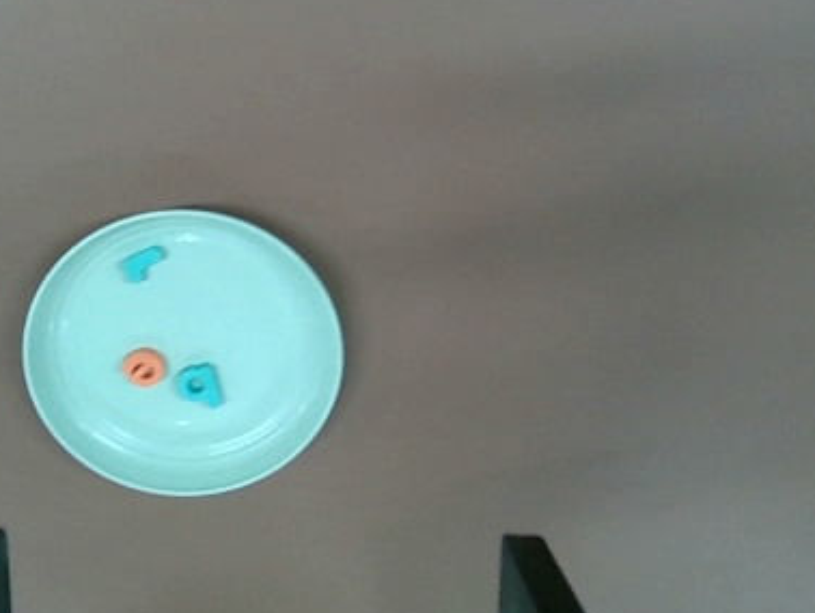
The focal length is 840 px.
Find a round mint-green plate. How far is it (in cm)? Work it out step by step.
Pixel: (199, 288)
Endpoints: (24, 352), (341, 352)
Size in pixels = 341 - 24 = 317 px
Real size ≈ 19.8 cm
Depth = focal length × real size / size in pixels = 840 × 19.8 / 317 = 52.5 cm
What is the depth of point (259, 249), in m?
0.52
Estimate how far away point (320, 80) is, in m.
0.50
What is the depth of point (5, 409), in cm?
55.3
